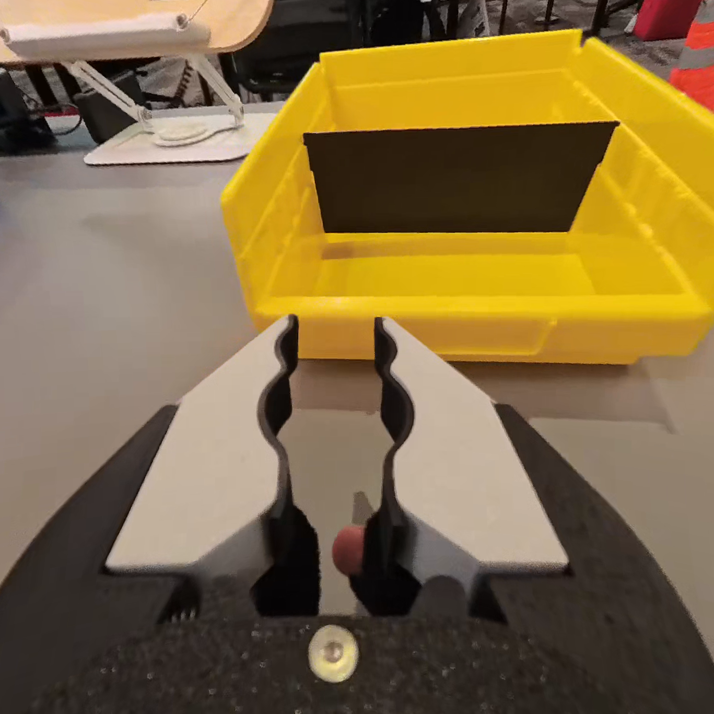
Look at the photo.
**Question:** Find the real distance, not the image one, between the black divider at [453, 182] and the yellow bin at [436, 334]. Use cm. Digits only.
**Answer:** 15.4

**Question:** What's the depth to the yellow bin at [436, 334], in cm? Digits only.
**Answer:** 20.0

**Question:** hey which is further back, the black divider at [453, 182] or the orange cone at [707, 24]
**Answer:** orange cone

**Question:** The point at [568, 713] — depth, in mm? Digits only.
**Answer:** 45

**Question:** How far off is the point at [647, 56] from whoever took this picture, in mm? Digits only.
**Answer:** 3087

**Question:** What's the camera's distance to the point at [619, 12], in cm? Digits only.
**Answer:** 404.6

